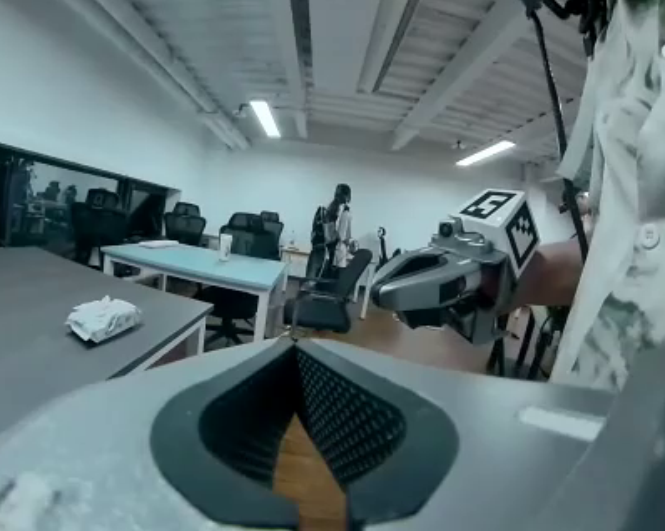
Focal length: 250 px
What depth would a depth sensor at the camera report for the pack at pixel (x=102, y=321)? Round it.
roughly 45 cm

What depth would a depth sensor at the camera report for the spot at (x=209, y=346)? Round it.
roughly 188 cm

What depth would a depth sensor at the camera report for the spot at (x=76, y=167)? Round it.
roughly 149 cm

